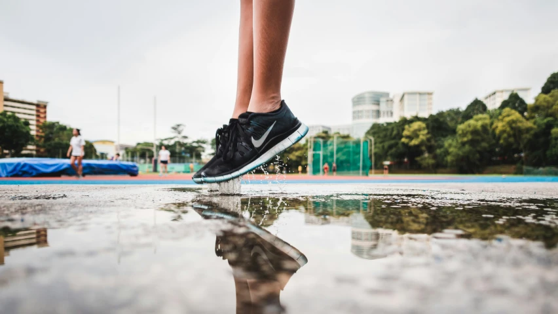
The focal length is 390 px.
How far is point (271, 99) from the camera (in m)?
0.843
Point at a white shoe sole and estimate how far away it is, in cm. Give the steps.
Location: (262, 158)
Edge pixels: (195, 181), (306, 132)
Apparent size = √((306 − 195)² + (181 − 132)²) = 121 px
Physical size ≈ 26.4 cm
Distance from the camera = focal length × physical size ÷ apparent size = 390 × 26.4 ÷ 121 = 85.1 cm
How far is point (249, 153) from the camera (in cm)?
83.3
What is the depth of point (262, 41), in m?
0.792
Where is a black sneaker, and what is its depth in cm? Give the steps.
Location: (254, 143)
Edge pixels: (196, 182), (295, 117)
Apparent size = √((295 − 196)² + (182 − 117)²) = 118 px
Physical size ≈ 25.6 cm
Distance from the camera = focal length × physical size ÷ apparent size = 390 × 25.6 ÷ 118 = 84.6 cm
